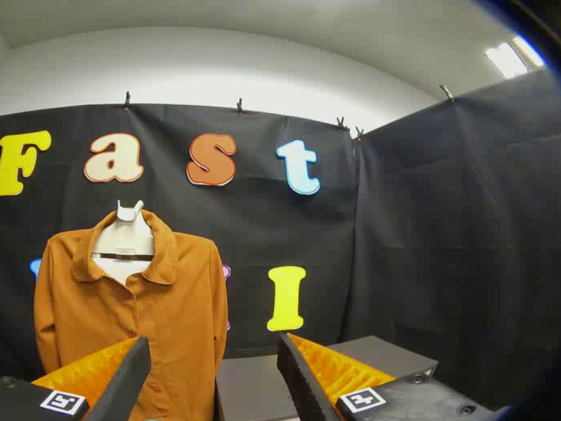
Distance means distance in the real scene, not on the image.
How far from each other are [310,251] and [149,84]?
117.9 centimetres

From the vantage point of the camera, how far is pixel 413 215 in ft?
3.50

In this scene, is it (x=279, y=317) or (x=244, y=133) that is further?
(x=244, y=133)

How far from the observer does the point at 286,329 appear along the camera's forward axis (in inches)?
40.33

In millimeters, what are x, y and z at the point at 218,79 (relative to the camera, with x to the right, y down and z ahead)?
(-279, -795, 1200)

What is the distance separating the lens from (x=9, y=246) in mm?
560

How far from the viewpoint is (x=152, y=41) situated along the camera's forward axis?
112.3 cm

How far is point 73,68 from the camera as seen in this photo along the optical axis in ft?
2.92

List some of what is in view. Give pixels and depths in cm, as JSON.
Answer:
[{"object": "rust-orange shirt", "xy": [133, 308], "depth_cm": 43.3}, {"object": "white mannequin torso", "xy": [126, 239], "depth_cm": 48.3}]

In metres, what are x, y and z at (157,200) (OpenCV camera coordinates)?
(-0.441, -0.047, 0.881)

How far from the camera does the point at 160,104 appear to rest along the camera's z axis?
38.77 inches

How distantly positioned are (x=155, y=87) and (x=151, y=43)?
481 mm

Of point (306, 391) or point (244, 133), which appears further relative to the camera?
point (244, 133)

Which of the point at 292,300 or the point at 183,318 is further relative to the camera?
the point at 292,300

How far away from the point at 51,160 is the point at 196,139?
1.987 ft

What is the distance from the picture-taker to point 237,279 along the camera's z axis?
97.5 cm

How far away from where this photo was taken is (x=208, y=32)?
1.30 meters

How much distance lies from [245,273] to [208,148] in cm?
59.5
